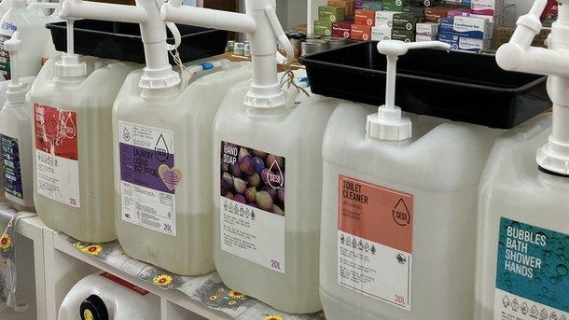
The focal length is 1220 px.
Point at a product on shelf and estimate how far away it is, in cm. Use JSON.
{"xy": [266, 158], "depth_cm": 205.3}
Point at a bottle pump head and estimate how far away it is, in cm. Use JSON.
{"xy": [565, 68], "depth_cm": 165.5}
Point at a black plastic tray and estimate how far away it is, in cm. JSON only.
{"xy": [431, 85], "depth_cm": 184.1}
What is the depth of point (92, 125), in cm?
240.1
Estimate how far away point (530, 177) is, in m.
1.733
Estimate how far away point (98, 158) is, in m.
2.424
